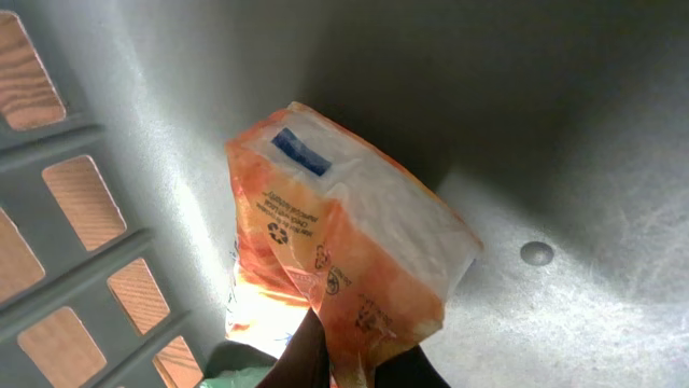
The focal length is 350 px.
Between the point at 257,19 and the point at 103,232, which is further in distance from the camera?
the point at 103,232

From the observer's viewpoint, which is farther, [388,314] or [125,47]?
[125,47]

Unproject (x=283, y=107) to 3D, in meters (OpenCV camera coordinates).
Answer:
(-0.015, -0.021, 0.084)

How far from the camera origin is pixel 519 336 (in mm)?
90

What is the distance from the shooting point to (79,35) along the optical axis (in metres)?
0.090

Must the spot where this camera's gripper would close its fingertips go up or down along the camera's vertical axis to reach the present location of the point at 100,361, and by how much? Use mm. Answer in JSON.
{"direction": "down", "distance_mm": 18}

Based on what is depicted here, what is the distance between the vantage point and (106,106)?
0.098 metres

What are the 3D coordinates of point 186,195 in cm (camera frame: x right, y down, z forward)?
(-5.1, 0.0, 11.1)

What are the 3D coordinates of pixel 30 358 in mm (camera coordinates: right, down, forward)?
(-84, 43, 92)

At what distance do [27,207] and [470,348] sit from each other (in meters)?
0.123

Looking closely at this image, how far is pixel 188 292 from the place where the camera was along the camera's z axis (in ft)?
0.422

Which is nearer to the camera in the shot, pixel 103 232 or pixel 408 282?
pixel 408 282

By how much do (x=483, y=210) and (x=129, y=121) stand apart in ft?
0.327

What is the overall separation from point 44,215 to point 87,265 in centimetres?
1.9

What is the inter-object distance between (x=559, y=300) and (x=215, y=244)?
0.102 meters

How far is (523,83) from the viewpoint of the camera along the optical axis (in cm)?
6.3

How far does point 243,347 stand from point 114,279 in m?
0.057

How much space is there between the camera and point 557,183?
0.069m

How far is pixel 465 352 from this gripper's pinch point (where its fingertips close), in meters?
0.037

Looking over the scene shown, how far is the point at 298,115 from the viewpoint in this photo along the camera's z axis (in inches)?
3.02

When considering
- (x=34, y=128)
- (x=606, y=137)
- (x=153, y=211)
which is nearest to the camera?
(x=606, y=137)

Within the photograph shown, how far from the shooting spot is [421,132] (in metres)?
0.075

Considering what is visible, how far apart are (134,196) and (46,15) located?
0.051m

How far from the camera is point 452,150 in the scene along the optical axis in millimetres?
74

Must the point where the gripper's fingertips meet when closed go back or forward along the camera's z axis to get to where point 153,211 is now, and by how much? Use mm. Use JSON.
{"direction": "forward", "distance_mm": 18}

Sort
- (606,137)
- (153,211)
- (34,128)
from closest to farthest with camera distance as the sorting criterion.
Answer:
(606,137)
(34,128)
(153,211)

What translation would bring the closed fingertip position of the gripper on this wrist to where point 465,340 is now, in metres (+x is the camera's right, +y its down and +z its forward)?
(0.034, 0.007, 0.003)
